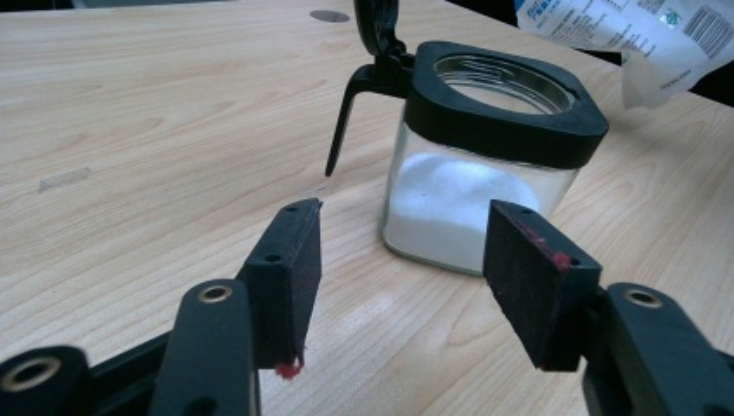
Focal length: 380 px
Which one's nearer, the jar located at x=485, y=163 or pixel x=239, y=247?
The jar located at x=485, y=163, by the look of it.
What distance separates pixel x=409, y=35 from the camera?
44.7 cm from the camera.
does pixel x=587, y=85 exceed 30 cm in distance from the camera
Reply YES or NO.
YES
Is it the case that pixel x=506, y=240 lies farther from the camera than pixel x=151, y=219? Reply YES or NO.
NO
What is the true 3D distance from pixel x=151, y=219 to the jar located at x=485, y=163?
Somewhere around 15.5 cm.
